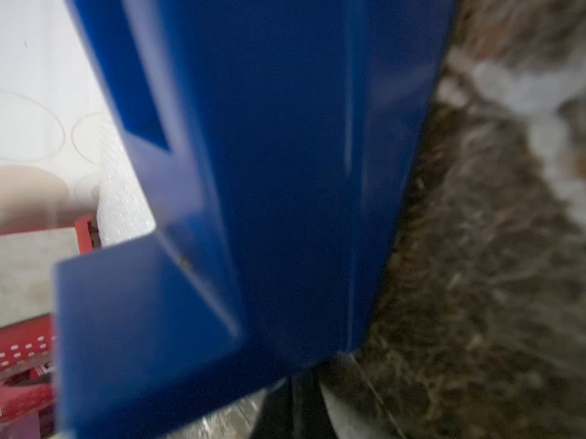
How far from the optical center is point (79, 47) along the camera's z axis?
0.303 meters

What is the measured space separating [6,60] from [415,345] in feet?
1.538

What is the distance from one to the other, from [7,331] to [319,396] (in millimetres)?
436

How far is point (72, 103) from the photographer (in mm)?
342

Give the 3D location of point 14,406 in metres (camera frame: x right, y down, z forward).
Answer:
(-0.350, 0.219, 0.310)

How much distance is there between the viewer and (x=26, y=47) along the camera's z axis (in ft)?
0.929

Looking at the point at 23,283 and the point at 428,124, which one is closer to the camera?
the point at 428,124

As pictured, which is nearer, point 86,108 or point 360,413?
point 360,413

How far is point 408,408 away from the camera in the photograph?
6.9 centimetres

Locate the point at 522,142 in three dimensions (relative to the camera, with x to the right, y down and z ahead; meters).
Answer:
(0.044, -0.014, 0.047)

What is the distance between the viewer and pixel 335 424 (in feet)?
0.294

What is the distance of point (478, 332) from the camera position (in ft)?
0.183

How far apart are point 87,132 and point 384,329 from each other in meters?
0.487

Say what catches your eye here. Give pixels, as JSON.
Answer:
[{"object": "blue plastic tape dispenser", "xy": [286, 190]}]

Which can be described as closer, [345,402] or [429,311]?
[429,311]

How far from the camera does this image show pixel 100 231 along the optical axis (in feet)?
1.258

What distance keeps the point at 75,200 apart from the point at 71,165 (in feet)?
0.257

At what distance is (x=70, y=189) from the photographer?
1.417 feet
